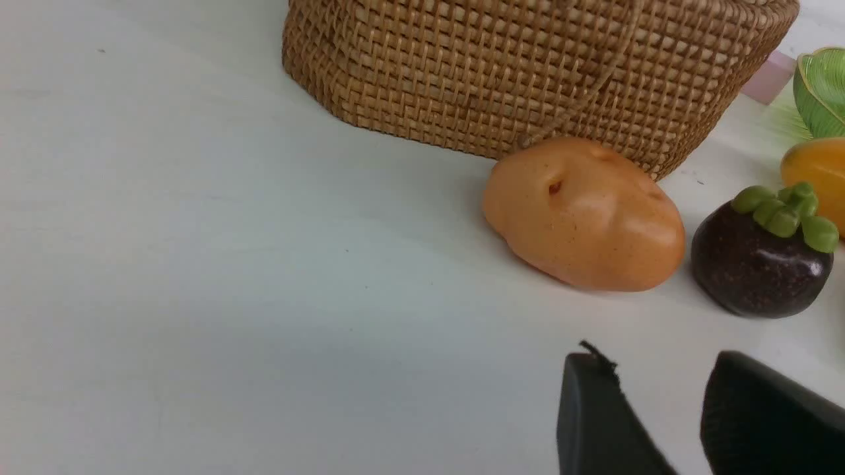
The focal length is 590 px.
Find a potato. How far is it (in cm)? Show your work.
Position in the image: (584, 218)
Edge pixels: (493, 167), (680, 264)
Apparent size = sqrt((680 - 493)^2 + (264 - 167)^2) = 211 px
Physical size: about 9.2 cm
Distance from the camera = focal length * physical size / apparent size = 590 * 9.2 / 211 = 25.7 cm
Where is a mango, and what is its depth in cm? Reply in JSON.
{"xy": [818, 171], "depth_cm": 38.4}
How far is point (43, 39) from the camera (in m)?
0.296
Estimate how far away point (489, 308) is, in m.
0.270
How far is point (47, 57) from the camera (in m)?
0.288
